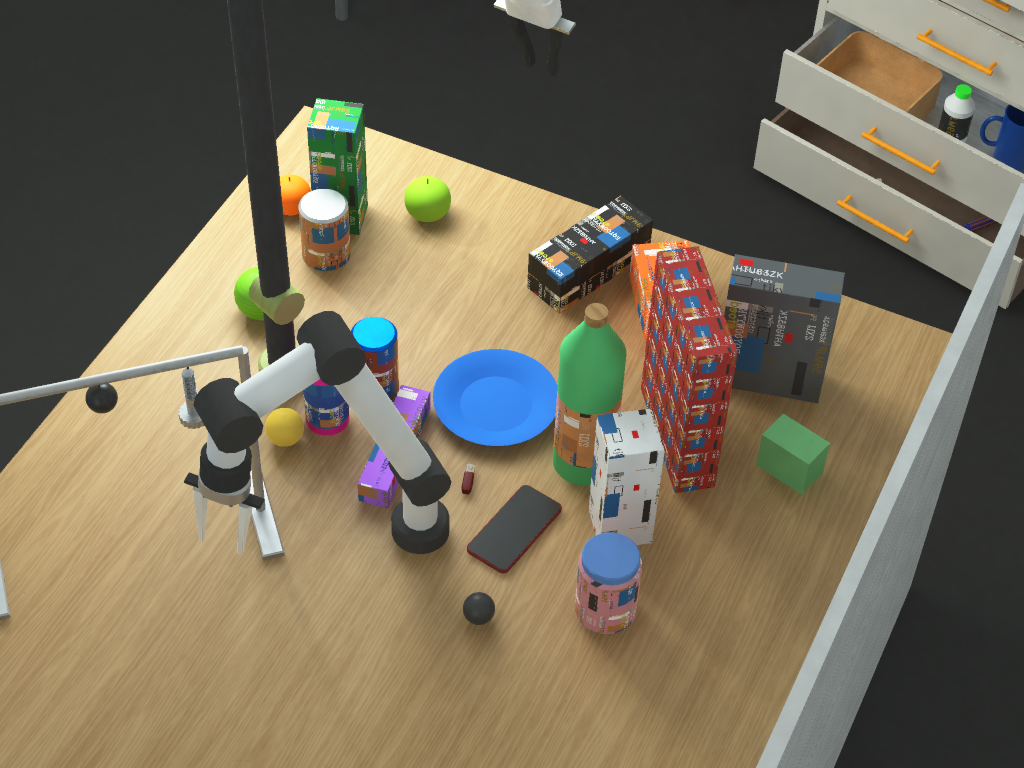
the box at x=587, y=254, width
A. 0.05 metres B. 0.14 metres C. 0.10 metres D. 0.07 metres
C. 0.10 metres
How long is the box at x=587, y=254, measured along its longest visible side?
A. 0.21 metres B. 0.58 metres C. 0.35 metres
A. 0.21 metres
